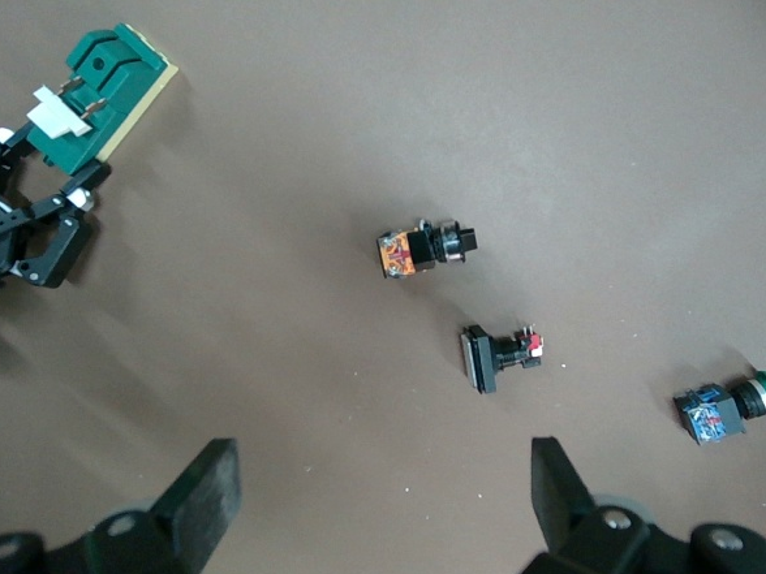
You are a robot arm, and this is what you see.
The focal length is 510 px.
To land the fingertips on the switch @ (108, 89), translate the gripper 21.4 centimetres to the left, 16.9 centimetres up and 22.7 centimetres forward.
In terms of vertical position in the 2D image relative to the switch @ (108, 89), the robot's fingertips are further down.
